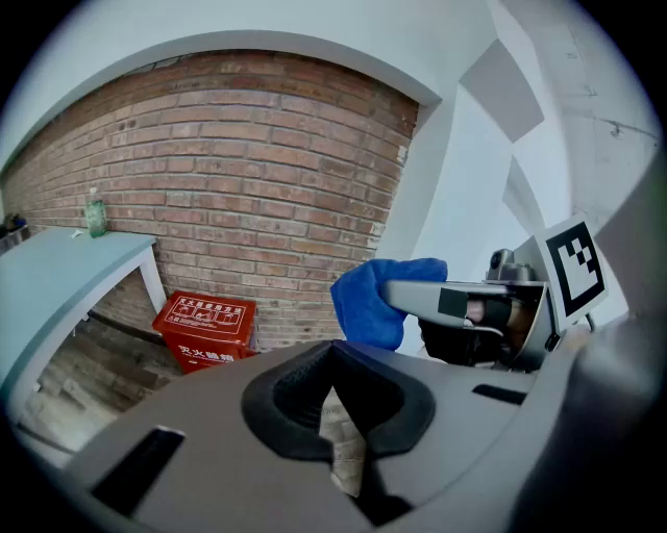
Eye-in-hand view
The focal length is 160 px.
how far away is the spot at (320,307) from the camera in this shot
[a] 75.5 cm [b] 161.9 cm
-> [a] 75.5 cm
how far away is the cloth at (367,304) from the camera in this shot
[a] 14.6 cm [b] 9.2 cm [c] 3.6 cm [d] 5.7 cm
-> [a] 14.6 cm
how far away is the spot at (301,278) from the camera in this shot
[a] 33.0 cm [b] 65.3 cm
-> [b] 65.3 cm
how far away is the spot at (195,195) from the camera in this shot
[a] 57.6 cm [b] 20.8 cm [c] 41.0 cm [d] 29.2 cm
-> [c] 41.0 cm
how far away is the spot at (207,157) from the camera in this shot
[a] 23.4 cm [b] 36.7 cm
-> [b] 36.7 cm
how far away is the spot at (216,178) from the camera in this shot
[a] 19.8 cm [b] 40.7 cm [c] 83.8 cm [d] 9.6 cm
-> [b] 40.7 cm
